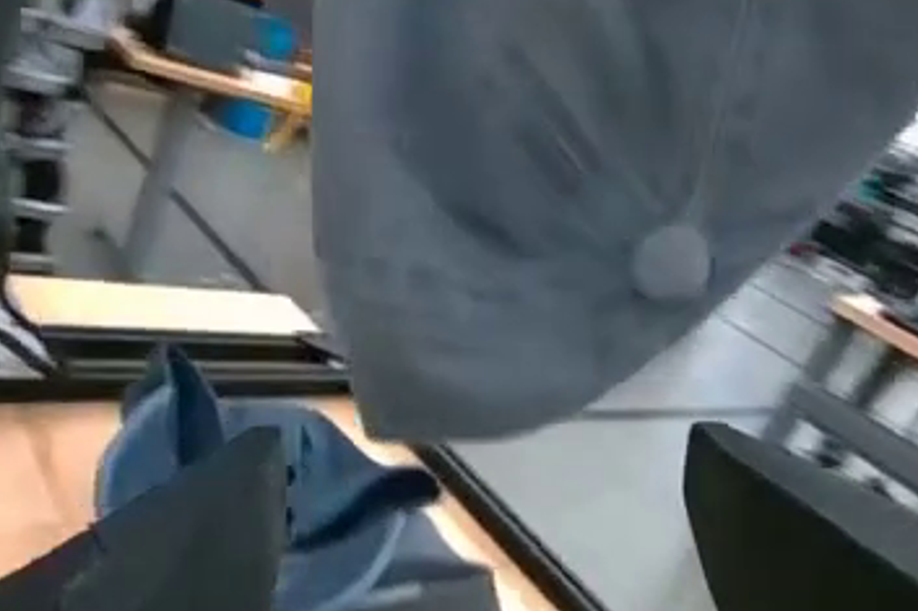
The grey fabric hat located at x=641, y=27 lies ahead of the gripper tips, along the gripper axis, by 85 millimetres.
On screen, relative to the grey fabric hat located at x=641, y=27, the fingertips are lower.
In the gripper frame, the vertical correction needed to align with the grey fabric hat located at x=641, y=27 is 51 millimetres up.
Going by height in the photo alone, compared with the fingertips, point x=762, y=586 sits lower.
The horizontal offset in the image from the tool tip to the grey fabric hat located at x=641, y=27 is 39 millimetres to the right.
